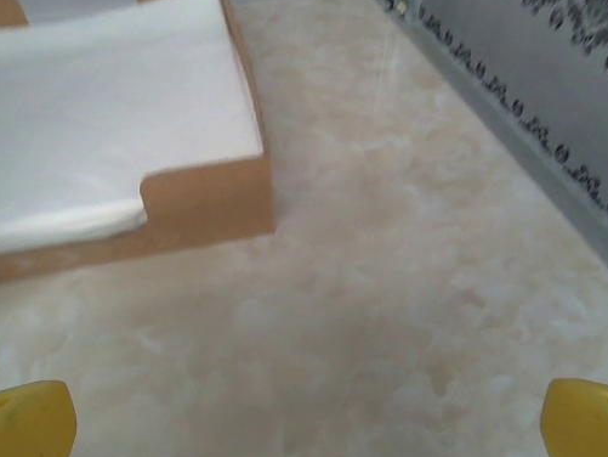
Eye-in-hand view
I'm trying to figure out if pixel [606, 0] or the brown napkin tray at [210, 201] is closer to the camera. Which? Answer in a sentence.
Weighing pixel [606, 0] against the brown napkin tray at [210, 201] for camera distance, the nearer is the brown napkin tray at [210, 201].

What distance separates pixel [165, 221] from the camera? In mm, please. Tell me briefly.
The depth of pixel [165, 221] is 235mm.

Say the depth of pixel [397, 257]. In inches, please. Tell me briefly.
Pixel [397, 257] sits 10.0in from the camera.

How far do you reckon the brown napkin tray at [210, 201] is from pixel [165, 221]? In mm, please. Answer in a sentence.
The distance from the brown napkin tray at [210, 201] to pixel [165, 221] is 24mm.

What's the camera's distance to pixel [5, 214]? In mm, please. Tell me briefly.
Pixel [5, 214] appears at a camera distance of 220mm.

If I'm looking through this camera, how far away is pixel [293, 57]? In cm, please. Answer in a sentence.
From where the picture was taken, pixel [293, 57] is about 38.1cm away.

